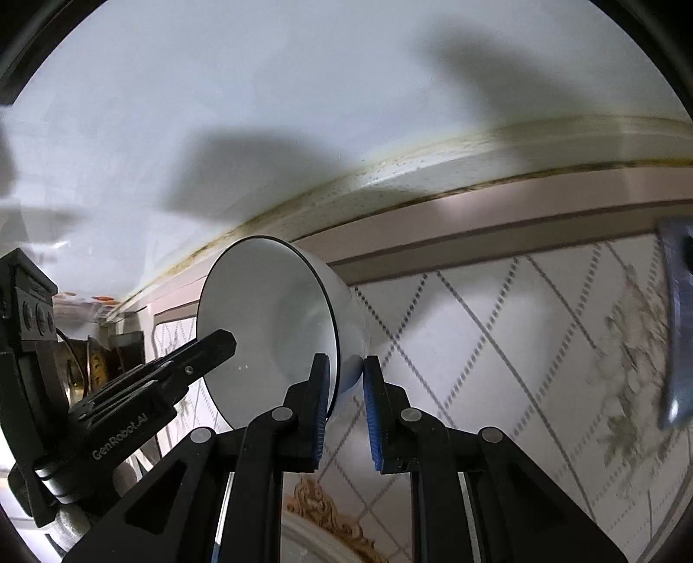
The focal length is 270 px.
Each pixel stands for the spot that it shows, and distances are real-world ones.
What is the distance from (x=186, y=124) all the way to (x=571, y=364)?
27.8 centimetres

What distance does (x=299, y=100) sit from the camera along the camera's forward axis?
0.111 m

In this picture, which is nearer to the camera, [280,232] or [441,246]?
[441,246]

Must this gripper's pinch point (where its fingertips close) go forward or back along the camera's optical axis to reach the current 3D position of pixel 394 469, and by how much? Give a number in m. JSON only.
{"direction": "back", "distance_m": 0.064}

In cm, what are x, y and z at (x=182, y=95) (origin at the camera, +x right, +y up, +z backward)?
(-8.0, 9.8, -8.5)

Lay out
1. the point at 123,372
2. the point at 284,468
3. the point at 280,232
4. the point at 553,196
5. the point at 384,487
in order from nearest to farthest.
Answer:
1. the point at 284,468
2. the point at 553,196
3. the point at 384,487
4. the point at 280,232
5. the point at 123,372

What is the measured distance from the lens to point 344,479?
211mm

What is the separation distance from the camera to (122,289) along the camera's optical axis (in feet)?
1.382

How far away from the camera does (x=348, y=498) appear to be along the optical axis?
8.18 inches

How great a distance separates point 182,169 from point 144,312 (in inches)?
21.78

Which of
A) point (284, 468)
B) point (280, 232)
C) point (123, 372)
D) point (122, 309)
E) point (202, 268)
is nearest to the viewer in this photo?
point (284, 468)

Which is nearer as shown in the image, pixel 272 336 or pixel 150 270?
pixel 272 336

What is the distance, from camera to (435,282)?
18.6 cm

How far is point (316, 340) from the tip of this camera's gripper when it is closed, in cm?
5.6

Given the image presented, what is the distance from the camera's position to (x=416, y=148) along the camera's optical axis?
0.157 metres

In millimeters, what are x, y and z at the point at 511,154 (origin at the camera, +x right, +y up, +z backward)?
(110, 94, -137)

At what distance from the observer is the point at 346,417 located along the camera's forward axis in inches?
8.47

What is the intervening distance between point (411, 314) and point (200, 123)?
18.8 centimetres

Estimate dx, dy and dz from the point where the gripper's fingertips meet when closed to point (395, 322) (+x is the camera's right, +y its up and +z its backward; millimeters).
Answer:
(35, 16, -70)

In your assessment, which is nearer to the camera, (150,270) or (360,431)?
(360,431)

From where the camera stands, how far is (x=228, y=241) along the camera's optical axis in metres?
0.262

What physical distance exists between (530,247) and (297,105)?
0.169m

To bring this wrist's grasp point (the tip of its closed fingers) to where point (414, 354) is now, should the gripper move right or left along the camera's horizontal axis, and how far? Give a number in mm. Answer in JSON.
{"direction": "right", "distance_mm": 48}

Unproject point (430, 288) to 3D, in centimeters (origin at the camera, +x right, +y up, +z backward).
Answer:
(6.0, 0.5, -18.7)

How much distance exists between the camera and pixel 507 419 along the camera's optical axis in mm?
149

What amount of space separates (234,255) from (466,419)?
0.626ft

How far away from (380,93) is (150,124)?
126 millimetres
